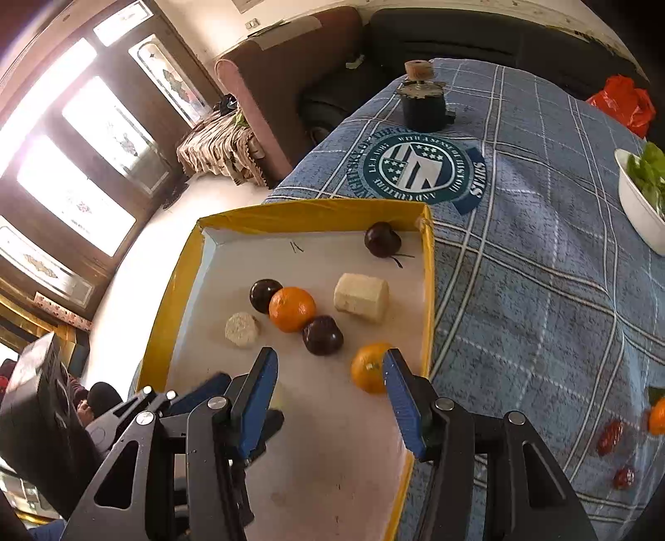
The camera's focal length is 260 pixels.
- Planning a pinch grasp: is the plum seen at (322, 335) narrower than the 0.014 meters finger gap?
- No
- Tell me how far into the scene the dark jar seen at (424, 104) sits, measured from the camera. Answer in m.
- 0.232 meters
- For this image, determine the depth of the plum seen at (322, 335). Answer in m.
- 0.171 meters
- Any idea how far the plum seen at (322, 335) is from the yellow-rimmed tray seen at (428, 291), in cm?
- 7.6 centimeters
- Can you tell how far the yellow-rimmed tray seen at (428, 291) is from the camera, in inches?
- 6.1 inches
